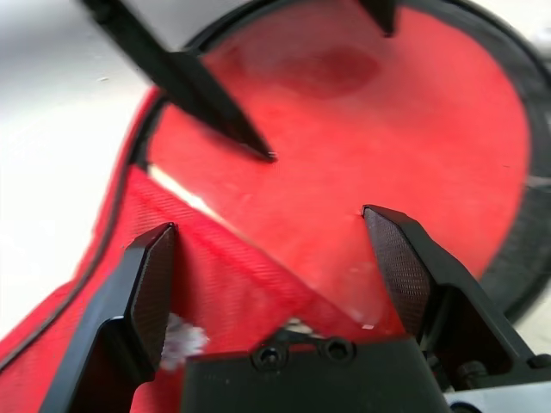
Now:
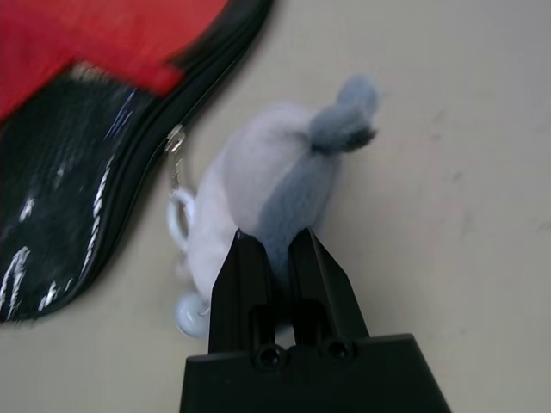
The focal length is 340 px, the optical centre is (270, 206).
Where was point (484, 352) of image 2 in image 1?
out of view
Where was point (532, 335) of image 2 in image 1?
out of view
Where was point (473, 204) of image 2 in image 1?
out of view
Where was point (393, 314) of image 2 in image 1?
out of view
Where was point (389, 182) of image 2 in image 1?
out of view
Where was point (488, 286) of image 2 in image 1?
out of view
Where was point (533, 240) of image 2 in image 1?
out of view
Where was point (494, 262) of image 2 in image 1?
out of view
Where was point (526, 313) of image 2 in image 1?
out of view
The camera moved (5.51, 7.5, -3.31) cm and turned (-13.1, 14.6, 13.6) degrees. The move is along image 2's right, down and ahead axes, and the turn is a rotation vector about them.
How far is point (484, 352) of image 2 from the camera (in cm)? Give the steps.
Match in image 1: out of view, so can't triangulate
Depth by eye ≈ 17.9 cm
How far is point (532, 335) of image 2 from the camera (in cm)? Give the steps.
Match in image 1: out of view, so can't triangulate
Depth by eye ≈ 18.2 cm
